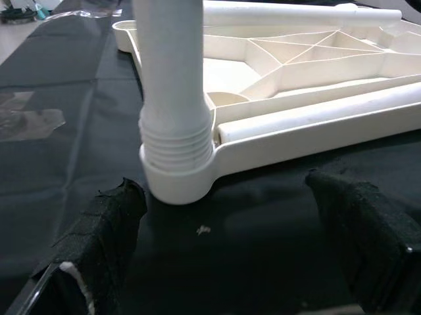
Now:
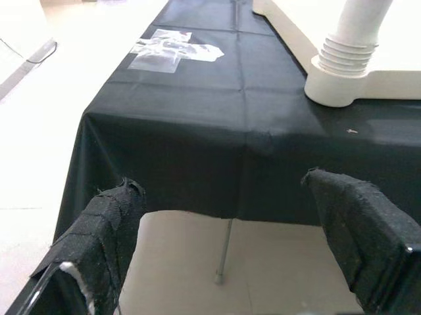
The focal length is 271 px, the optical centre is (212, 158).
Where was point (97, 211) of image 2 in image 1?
on the gripper
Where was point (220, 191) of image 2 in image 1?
out of view
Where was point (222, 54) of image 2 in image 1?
[63, 122]
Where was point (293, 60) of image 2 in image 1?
hidden
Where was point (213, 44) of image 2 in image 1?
[55, 108]
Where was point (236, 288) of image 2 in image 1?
out of view
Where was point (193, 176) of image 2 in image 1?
out of view
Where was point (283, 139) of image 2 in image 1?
hidden
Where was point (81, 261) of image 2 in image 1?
on the gripper
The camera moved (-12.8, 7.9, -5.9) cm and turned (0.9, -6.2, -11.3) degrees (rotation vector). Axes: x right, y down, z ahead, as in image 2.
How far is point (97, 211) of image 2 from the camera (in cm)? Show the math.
Match in image 1: it moves with the camera, so can't triangulate
Estimated depth ≈ 7.5 cm
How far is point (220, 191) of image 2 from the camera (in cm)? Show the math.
Match in image 1: out of view, so can't triangulate
Estimated depth ≈ 27.2 cm
